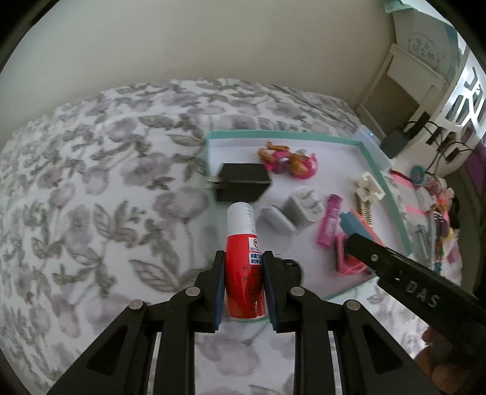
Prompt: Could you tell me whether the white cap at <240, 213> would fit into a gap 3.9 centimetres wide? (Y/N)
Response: Y.

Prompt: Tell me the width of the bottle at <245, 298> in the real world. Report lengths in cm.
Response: Roughly 2.1 centimetres.

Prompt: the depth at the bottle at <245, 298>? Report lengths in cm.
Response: Roughly 9.6 centimetres.

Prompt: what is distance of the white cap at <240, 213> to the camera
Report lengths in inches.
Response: Roughly 4.9 inches.

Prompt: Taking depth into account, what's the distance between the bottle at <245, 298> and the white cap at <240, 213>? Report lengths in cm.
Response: Roughly 5.4 centimetres.

